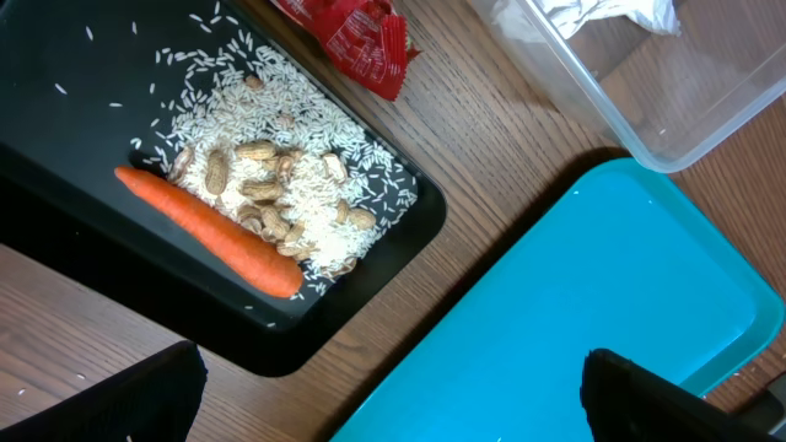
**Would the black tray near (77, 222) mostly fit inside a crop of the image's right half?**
No

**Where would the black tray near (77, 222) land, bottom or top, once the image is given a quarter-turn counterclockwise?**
Bottom

